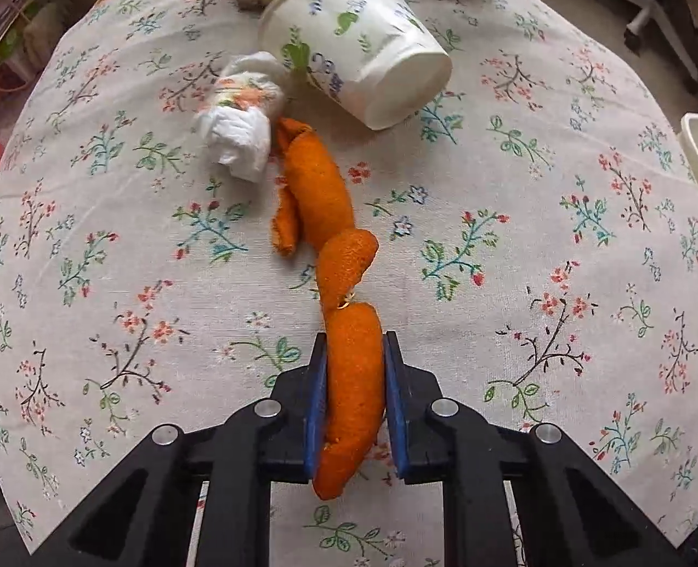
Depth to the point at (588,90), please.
around 6.7 in
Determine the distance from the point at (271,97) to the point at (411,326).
around 4.8 in
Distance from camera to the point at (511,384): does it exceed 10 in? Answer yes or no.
no
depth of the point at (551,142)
around 6.3 in
